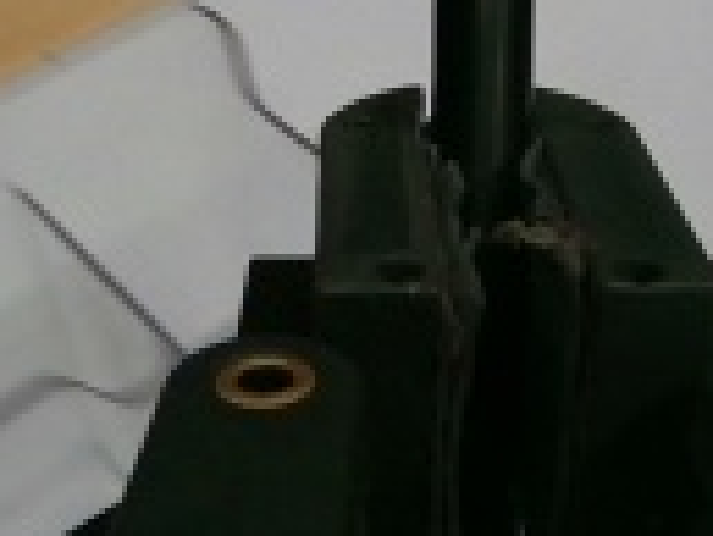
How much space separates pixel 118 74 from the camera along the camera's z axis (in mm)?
222

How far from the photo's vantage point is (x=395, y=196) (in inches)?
3.50

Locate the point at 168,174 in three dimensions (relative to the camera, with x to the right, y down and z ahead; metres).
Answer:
(-0.038, -0.019, 0.243)

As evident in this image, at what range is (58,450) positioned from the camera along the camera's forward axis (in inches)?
10.33

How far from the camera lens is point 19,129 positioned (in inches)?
8.49

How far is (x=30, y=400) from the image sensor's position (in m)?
0.266

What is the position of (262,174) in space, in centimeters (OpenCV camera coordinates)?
(-1.8, -1.9, 23.4)

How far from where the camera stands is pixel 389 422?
8.1 cm

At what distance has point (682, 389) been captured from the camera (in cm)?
7.9

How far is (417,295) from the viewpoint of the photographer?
3.05 inches

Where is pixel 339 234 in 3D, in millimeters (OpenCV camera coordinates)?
(-1, -2, 84)

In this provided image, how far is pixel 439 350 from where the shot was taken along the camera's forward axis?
7.9 centimetres
